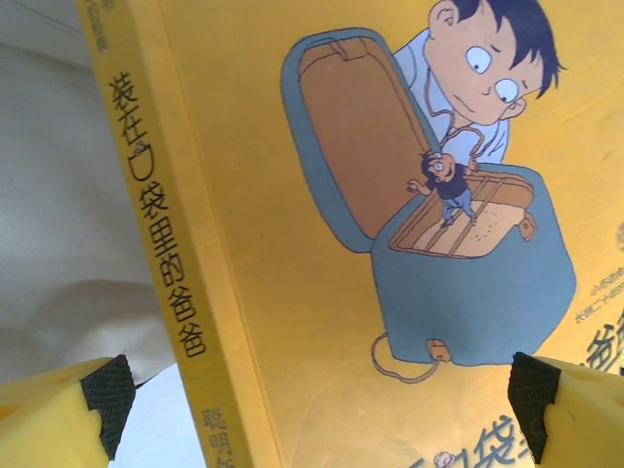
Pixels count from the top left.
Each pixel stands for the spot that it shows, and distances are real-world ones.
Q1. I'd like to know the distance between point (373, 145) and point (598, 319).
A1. 89 mm

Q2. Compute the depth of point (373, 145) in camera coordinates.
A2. 96 mm

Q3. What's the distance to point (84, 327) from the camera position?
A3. 210 mm

